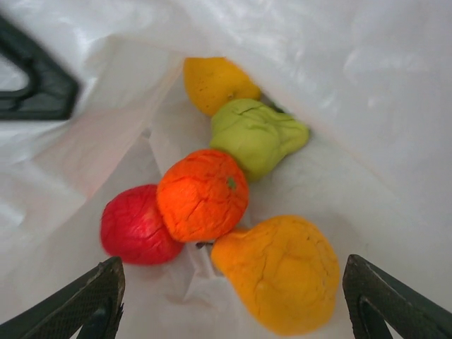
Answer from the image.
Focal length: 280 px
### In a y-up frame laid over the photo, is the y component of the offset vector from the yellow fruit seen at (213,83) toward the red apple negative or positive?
negative

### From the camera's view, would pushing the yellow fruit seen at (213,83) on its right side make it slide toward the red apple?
yes

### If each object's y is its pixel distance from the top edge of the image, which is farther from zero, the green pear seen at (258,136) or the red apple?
the red apple

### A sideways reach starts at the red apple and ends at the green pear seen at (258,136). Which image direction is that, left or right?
right

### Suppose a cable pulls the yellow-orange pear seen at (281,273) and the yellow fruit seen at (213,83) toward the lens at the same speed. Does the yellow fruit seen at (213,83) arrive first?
no

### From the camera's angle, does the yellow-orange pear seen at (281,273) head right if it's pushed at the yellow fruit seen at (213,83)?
no

